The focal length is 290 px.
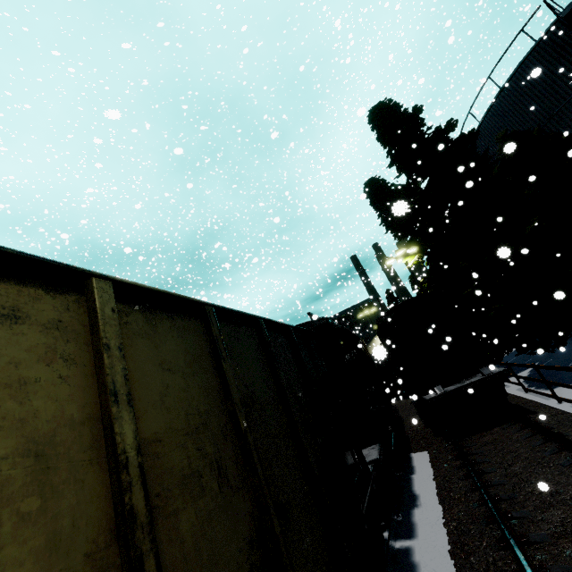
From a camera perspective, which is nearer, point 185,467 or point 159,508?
point 159,508

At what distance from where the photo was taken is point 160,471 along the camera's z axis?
169cm

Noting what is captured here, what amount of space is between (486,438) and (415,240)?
14.5 meters

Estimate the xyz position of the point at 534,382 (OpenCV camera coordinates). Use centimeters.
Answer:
(1091, 426, 1258)

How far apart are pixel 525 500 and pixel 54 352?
7.73m

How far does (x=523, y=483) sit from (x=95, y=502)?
25.8 feet

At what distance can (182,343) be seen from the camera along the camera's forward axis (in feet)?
7.90

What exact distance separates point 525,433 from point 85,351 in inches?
427

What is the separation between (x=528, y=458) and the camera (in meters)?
6.71

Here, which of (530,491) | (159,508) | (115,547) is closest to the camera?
(115,547)

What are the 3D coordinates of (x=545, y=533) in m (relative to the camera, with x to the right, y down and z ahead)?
(3.98, 3.79, 4.38)

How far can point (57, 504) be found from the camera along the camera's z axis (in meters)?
1.21

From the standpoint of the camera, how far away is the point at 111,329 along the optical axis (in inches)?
69.2

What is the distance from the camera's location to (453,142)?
14781 mm

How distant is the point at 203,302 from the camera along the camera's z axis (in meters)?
2.82

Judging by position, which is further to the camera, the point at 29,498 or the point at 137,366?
the point at 137,366

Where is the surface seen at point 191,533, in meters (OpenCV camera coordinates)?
(-0.55, 1.45, 1.68)

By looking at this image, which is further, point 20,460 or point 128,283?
point 128,283

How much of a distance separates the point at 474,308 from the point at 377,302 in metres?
40.1

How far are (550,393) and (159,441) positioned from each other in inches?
557

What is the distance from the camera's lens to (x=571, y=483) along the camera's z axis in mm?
5246

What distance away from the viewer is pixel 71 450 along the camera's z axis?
1.34 m

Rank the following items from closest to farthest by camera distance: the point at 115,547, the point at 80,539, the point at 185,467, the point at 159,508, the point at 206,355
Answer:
the point at 80,539 < the point at 115,547 < the point at 159,508 < the point at 185,467 < the point at 206,355
